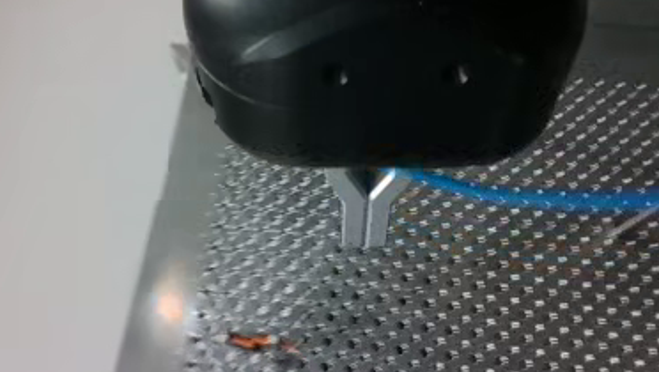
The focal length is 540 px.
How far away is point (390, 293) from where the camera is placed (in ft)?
1.499

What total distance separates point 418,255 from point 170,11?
0.371m

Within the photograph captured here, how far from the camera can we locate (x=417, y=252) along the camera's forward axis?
0.470 metres

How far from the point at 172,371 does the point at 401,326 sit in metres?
0.191

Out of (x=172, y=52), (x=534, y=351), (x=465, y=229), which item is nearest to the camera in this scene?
(x=534, y=351)

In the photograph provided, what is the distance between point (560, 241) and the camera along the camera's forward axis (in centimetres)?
47.2

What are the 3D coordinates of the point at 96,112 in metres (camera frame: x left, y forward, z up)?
(0.231, 0.535, 0.073)

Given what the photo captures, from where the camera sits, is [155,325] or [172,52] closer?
[155,325]

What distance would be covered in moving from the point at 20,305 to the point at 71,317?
48 mm

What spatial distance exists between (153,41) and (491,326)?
1.428 feet

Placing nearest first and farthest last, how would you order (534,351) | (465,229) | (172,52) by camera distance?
1. (534,351)
2. (465,229)
3. (172,52)

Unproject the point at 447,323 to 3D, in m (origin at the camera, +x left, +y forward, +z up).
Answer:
(-0.098, 0.447, -0.114)

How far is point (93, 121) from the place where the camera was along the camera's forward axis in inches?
20.87

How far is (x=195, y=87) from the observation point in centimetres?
53.7

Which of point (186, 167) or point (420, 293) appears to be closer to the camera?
point (420, 293)

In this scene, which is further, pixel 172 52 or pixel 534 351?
pixel 172 52

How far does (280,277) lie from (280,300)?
2.0 cm

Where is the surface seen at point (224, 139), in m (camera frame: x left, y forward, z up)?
(0.101, 0.516, 0.045)

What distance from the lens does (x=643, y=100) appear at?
0.522 m

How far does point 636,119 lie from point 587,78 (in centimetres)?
5.9

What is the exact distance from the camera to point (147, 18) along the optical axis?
1.895 feet

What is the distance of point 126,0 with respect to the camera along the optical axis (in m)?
0.583

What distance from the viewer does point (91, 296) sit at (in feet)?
1.512
